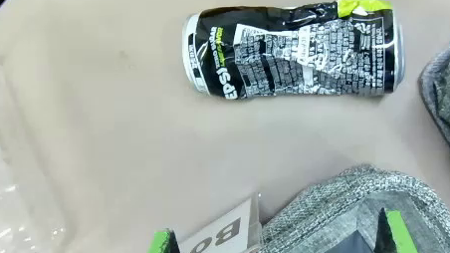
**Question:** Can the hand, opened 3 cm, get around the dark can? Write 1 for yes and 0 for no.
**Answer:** 0

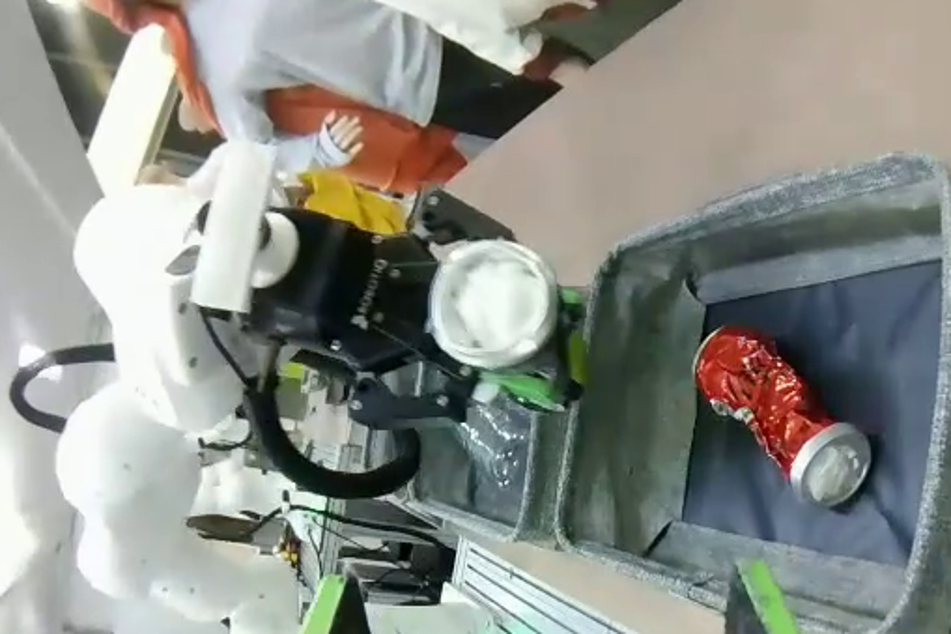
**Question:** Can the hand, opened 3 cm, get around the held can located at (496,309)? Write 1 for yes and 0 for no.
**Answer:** 0

